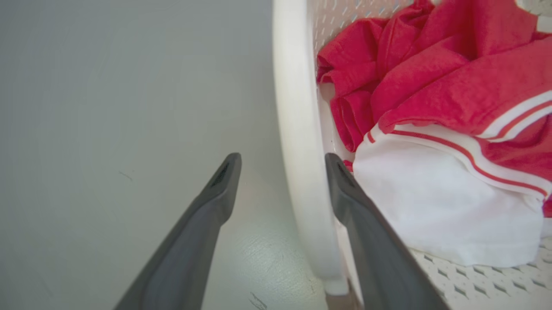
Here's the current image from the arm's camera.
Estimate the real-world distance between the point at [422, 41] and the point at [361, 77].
4.3 cm
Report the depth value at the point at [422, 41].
13.4 cm
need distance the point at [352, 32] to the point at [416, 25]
4.1 cm
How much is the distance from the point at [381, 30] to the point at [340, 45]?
3.0 cm
